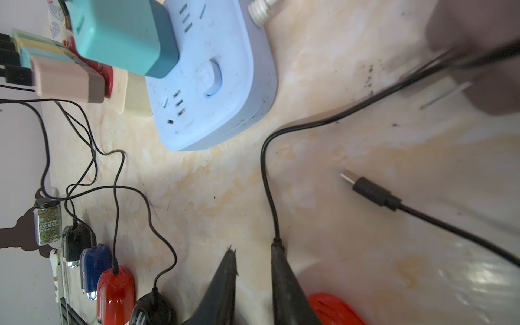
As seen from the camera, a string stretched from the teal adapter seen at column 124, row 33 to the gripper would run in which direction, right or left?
Right
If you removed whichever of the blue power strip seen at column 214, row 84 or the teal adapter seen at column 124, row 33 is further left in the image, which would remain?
The blue power strip
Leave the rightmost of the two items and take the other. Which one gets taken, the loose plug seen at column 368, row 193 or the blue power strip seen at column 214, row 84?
The blue power strip
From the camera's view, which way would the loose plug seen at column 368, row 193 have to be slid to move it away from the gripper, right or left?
Right
